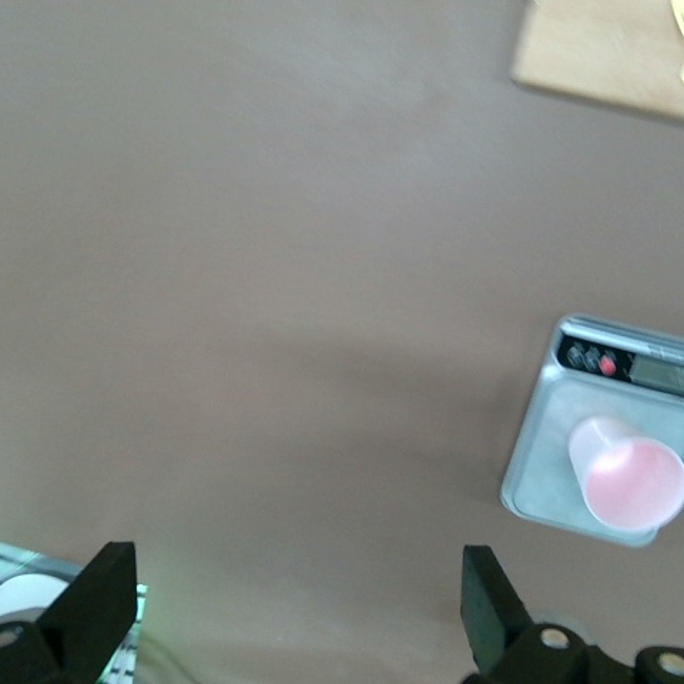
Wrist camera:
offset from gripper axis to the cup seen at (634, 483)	23.5 centimeters right; 6.2 centimeters down.
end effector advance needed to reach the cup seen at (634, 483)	24.5 centimeters.
